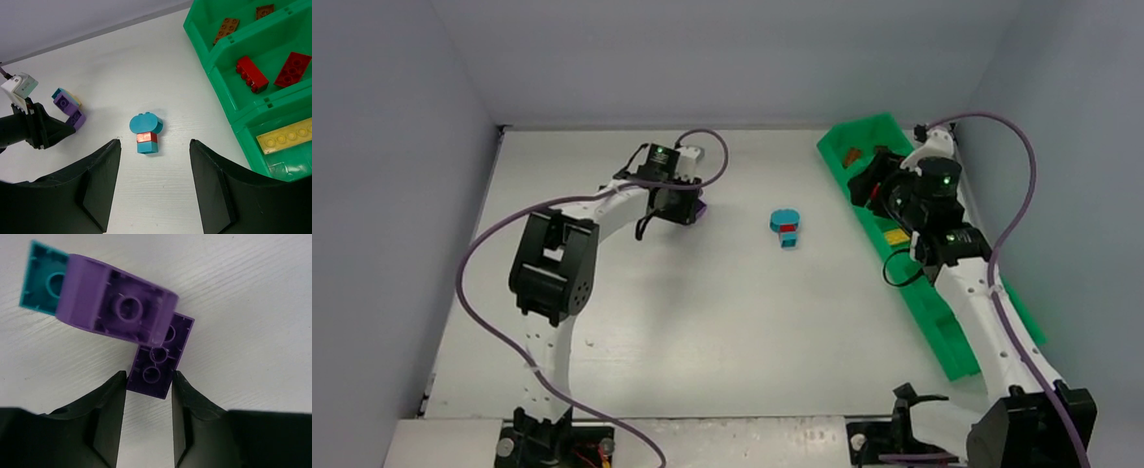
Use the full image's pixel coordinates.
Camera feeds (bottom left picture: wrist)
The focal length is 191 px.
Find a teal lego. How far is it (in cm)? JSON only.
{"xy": [44, 280], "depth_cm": 9.1}
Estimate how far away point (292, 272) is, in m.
0.148
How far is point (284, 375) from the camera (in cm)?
16.9
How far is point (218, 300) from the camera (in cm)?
14.8
